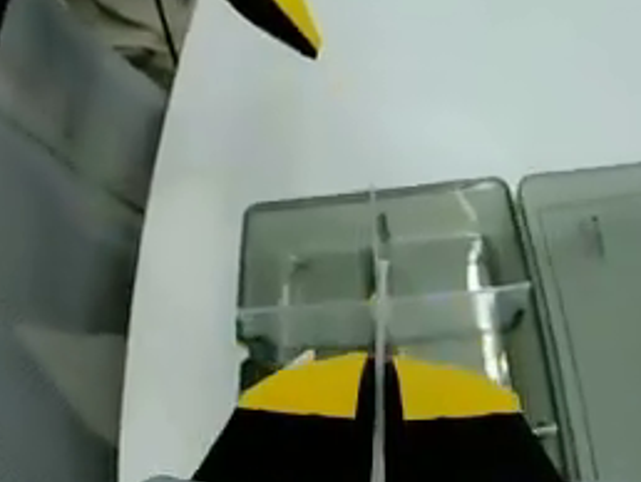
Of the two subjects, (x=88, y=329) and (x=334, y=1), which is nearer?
(x=88, y=329)

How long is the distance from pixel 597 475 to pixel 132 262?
27.9cm

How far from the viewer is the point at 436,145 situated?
11.21 inches

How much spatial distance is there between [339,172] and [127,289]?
0.149 meters

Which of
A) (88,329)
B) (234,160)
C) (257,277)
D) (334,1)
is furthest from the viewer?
(334,1)

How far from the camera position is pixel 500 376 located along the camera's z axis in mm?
220

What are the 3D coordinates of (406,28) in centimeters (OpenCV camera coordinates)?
(5.8, -14.4, 33.5)

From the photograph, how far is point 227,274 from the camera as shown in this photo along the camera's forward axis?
27.6cm

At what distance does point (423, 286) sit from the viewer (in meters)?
0.246

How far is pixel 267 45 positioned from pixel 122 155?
0.128 m

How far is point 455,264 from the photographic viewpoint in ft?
0.814

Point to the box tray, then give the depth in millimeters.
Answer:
(440, 259), 251 millimeters

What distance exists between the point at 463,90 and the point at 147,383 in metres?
0.245

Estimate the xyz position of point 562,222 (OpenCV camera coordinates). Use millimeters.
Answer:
(106, -5, 216)

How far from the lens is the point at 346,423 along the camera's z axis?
0.088 m

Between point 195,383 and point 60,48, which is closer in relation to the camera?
point 195,383

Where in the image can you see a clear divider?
[378,249]

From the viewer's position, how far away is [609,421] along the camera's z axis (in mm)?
176

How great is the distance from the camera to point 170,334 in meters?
0.266
